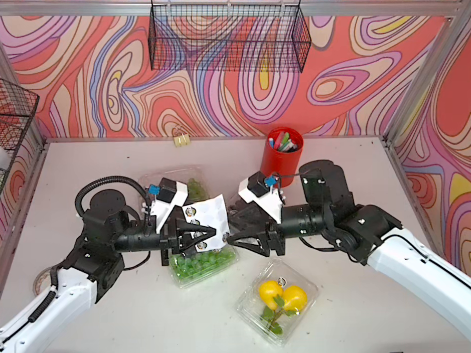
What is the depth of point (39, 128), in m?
1.22
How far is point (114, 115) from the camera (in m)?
1.19
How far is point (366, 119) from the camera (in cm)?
122.5
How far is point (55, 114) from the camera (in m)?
1.19
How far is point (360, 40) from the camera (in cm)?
101.1
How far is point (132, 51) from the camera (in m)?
1.03
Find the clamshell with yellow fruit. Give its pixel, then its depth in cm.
(279, 301), 82.6 cm
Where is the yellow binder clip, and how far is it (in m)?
(181, 140), 1.203 m
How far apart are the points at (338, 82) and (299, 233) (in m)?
0.67
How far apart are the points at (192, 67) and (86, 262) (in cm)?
67.6
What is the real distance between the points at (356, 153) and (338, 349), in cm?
63.9
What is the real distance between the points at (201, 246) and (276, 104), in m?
0.64
